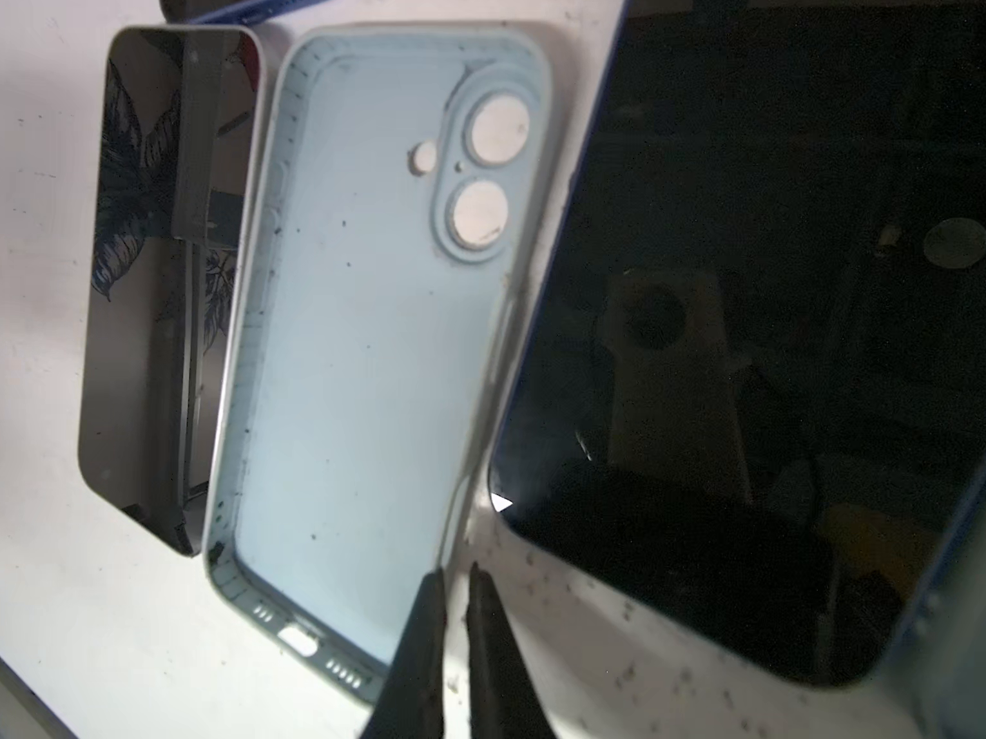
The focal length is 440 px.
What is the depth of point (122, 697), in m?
0.169
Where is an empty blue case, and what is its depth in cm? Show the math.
Position in the image: (375, 334)
Opposite edges: (286, 646), (439, 26)
Size in pixels = √((439 − 286)² + (646 − 26)²) = 639 px
Actual size ≈ 15.8 cm
Distance = focal length × actual size / size in pixels = 440 × 15.8 / 639 = 10.9 cm
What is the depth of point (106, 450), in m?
0.155
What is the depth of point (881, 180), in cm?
6.7
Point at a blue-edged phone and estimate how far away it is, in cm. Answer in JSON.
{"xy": [778, 301], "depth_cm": 7.4}
